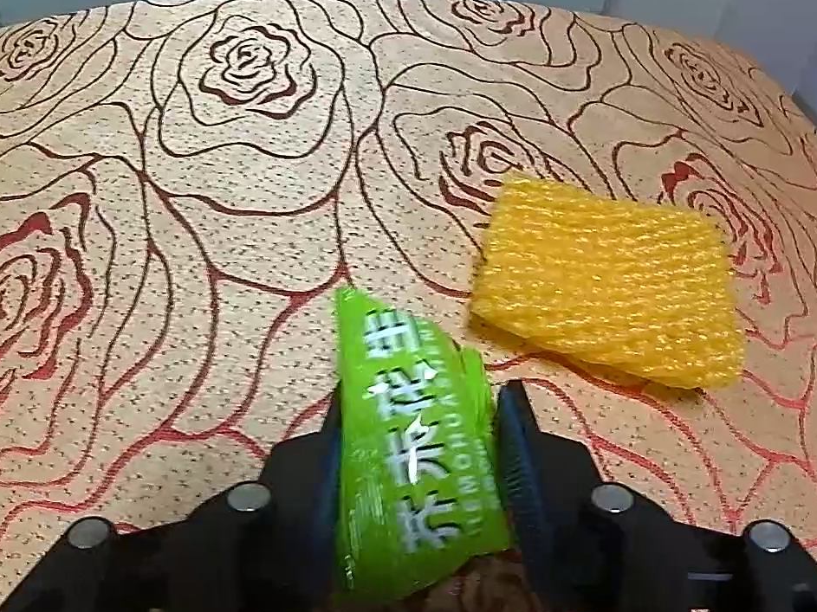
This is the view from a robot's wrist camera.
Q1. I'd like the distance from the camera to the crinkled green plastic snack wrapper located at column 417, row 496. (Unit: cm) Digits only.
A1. 8.6

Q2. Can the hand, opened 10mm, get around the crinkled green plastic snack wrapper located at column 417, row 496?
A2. No.

